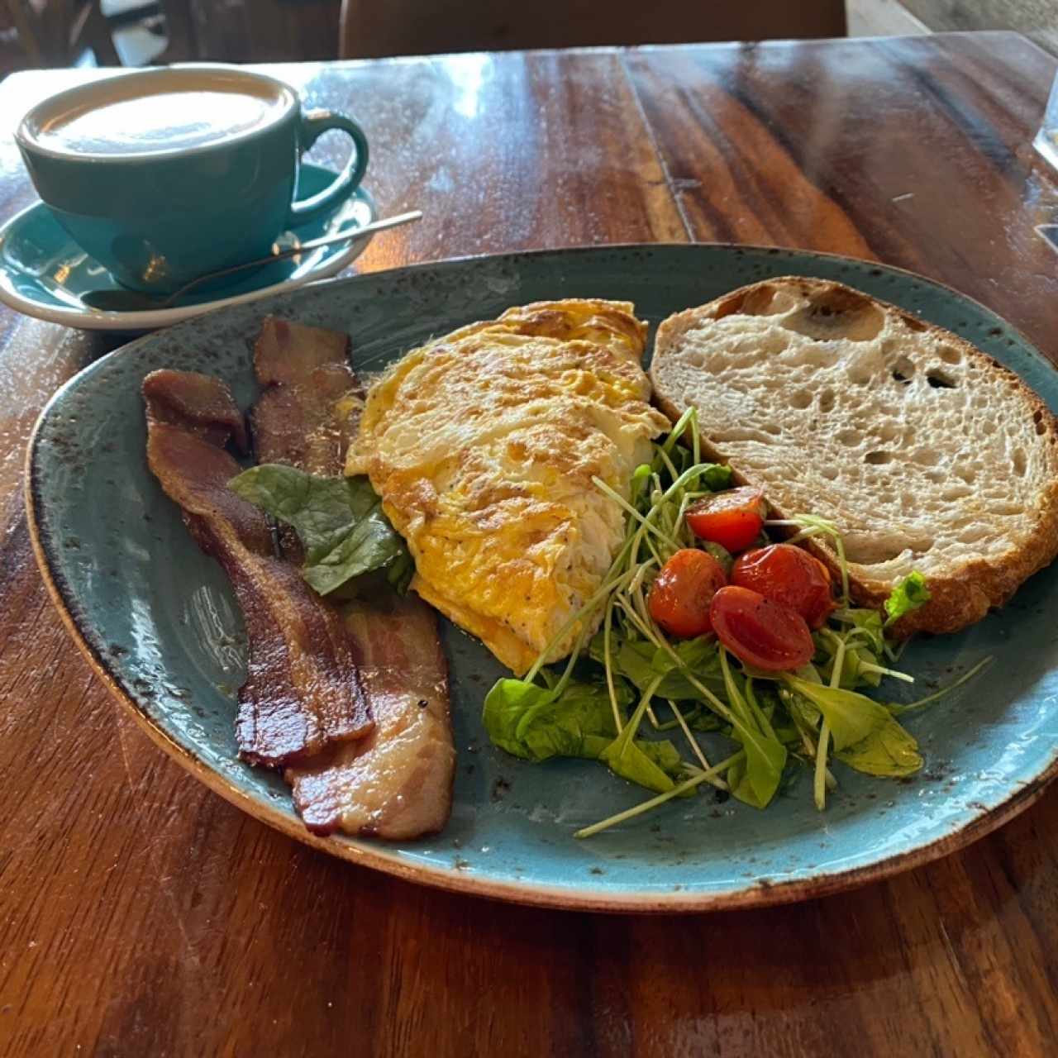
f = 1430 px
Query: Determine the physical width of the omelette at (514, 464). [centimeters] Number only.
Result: 8.0
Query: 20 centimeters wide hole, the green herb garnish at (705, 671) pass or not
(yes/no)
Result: yes
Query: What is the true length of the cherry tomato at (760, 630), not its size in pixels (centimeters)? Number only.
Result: 2.9
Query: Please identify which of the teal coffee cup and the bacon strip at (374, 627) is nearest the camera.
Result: bacon strip
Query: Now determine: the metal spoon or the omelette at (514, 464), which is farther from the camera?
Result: metal spoon
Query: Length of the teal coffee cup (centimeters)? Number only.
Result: 11.5
